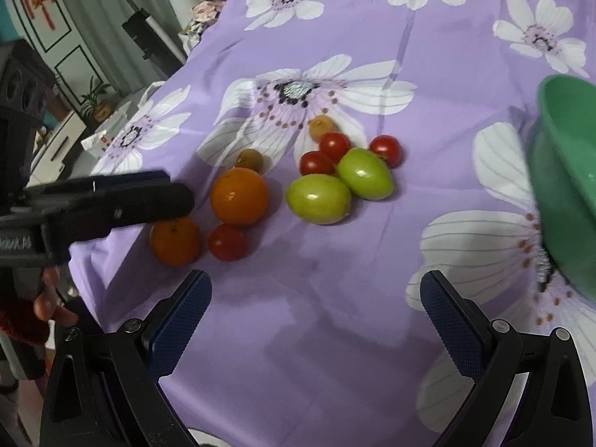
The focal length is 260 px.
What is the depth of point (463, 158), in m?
0.18
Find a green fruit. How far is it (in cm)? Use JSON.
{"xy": [317, 198], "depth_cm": 17.2}
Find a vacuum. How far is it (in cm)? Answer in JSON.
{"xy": [146, 34], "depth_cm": 90.8}
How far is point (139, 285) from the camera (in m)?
0.17
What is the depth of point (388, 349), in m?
0.13
